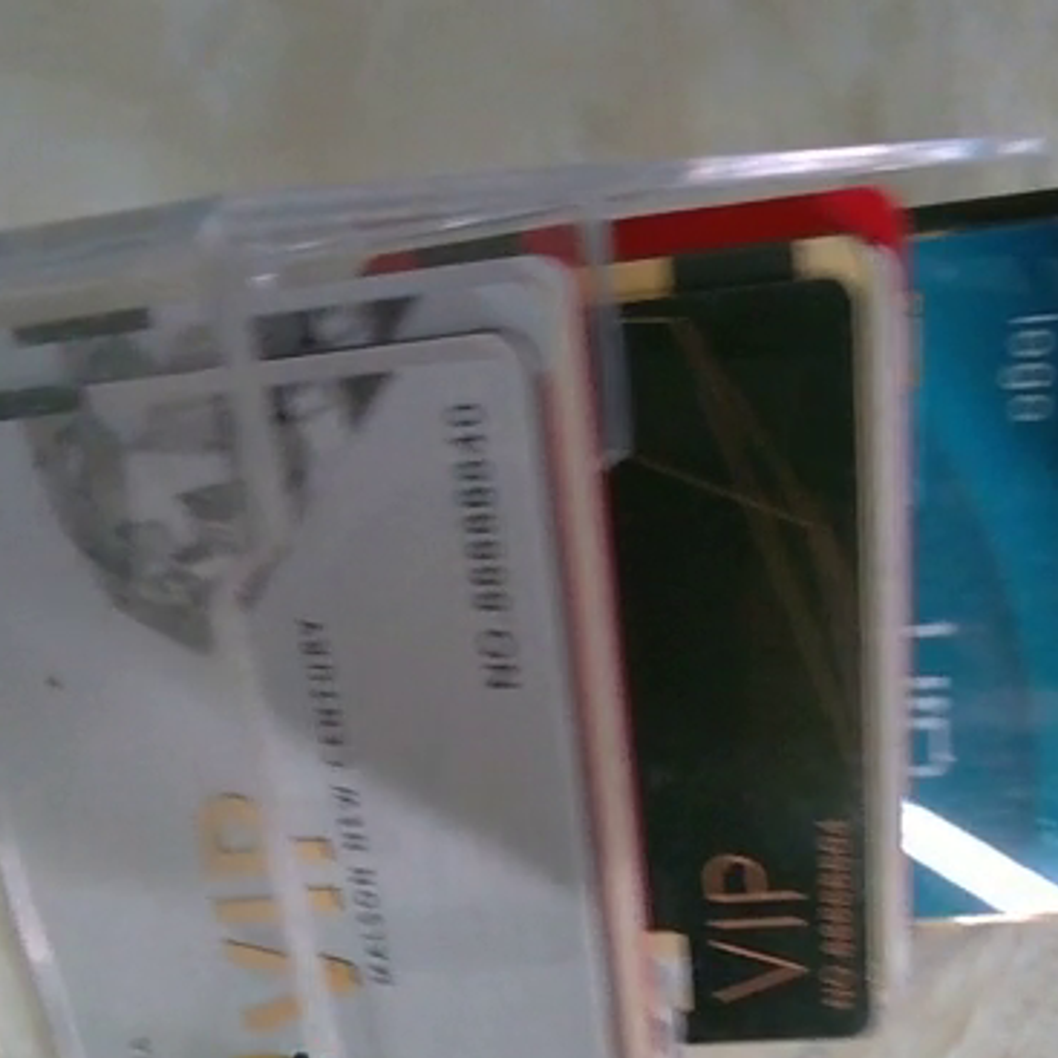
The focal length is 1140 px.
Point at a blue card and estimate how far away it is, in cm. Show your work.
Position in the image: (1013, 578)
Opposite edges: (1018, 919), (1029, 196)
Span in pixels = √((1029 - 1018)² + (919 - 196)²) = 723 px
Actual span ≈ 8.9 cm
Distance = focal length · actual span / span in pixels = 1140 · 8.9 / 723 = 14.0 cm
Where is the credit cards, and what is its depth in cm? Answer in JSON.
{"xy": [497, 664], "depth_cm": 9.9}
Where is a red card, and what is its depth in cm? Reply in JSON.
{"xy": [753, 229], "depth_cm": 10.7}
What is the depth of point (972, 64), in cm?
24.8
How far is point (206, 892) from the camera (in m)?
0.11
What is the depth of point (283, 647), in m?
0.10
